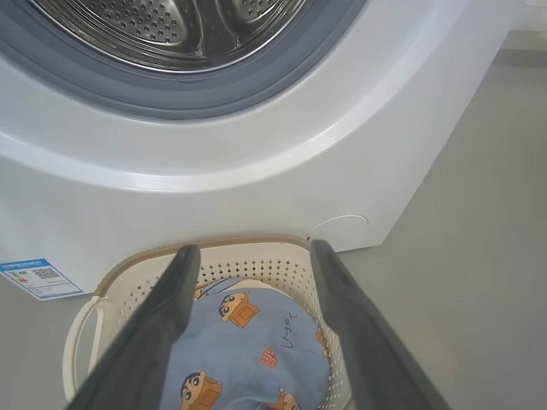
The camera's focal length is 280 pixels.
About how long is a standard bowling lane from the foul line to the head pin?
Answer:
It is about 18 metres, or 60 feet, long.
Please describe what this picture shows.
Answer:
A gripper reaches over a light-coloured basket of blue cartoon-print fabric that sits on a grey floor in front of an open white washing machine.
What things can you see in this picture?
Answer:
There is a white front-loading washing machine with a sticker on it, a pale basket holding blue patterned fabric, a grey floor and two dark gripper fingers.
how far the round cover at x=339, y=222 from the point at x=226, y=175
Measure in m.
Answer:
0.192 m
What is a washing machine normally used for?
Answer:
It is used for washing clothes and other fabric items.
